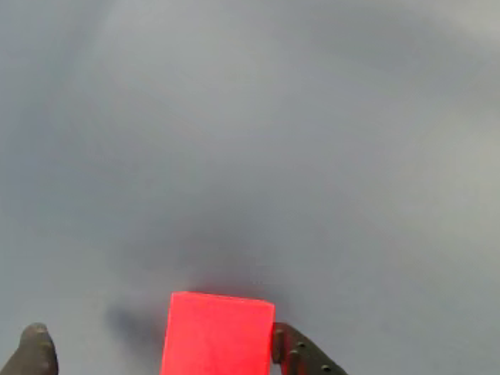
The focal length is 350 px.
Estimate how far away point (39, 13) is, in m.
0.175
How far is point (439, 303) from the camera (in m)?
0.158
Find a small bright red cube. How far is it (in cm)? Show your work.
Position in the image: (216, 337)
Edges: (166, 347), (268, 359)
Size in the image = √((268 - 166)² + (359 - 347)²) = 103 px
Actual size ≈ 3.6 cm
Depth = focal length · actual size / size in the image = 350 · 3.6 / 103 = 12.2 cm
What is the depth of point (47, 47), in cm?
17.3
